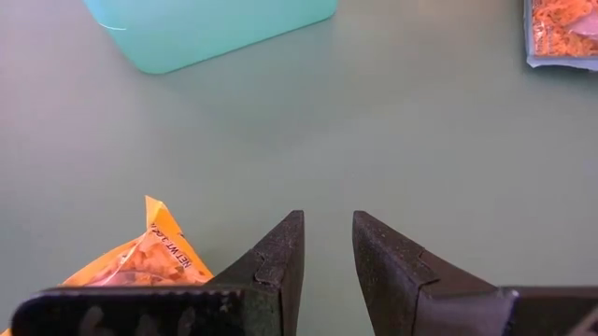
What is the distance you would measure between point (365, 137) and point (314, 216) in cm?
6.8

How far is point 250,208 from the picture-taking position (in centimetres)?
18.3

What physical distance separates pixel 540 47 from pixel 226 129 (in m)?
0.26

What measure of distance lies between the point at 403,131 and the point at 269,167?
99 millimetres

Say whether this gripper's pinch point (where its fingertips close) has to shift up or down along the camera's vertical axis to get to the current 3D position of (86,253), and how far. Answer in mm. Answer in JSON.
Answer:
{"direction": "down", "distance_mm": 26}

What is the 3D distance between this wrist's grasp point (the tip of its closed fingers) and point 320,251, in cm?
7.3

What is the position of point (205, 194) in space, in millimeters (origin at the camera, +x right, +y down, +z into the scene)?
(-59, 14, 184)

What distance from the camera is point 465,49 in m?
0.26

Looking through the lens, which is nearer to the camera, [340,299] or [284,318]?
[284,318]

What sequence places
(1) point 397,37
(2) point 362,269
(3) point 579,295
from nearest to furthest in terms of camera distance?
(3) point 579,295 → (2) point 362,269 → (1) point 397,37

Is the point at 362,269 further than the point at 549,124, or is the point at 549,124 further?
the point at 549,124

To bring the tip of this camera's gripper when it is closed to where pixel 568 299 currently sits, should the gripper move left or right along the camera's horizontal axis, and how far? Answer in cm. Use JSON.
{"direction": "right", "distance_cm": 2.1}

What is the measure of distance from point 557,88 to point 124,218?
33.8 centimetres

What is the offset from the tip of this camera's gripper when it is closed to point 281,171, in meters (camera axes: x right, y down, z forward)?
(-0.023, -0.019, 0.085)

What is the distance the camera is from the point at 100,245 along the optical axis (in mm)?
166

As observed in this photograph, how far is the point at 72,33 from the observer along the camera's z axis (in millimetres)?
222

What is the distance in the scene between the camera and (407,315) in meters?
0.06

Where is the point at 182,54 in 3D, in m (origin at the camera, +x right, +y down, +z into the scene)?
(-0.082, -0.081, 0.208)

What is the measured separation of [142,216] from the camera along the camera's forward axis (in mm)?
175

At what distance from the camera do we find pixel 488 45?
0.857 feet

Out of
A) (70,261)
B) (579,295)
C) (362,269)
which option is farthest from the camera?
(70,261)

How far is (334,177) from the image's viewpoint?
0.20 m

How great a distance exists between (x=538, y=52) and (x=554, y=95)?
0.123 ft

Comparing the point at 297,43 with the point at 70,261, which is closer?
the point at 70,261

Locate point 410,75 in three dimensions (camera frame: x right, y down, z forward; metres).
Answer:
(0.086, -0.076, 0.239)

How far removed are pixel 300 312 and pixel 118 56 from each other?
21.5 centimetres

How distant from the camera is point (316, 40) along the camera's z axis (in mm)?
244
